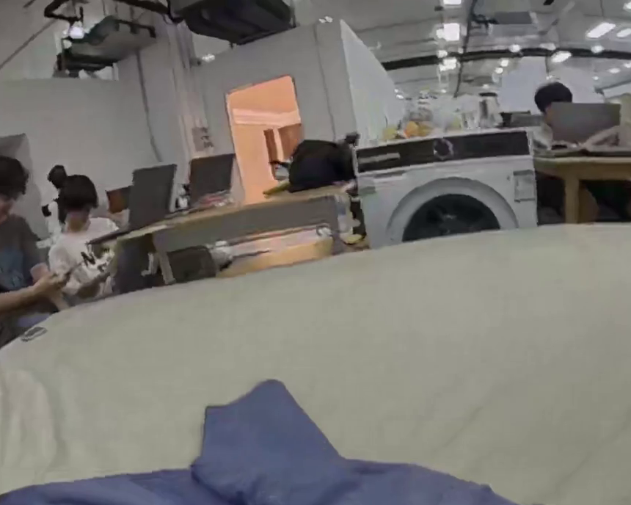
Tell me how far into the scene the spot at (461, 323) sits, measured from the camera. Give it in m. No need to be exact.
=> 0.5 metres
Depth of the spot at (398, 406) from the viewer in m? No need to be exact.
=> 0.4 metres
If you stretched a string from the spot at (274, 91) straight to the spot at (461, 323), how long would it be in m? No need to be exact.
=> 6.4 metres
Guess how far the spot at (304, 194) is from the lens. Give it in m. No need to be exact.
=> 1.3 metres
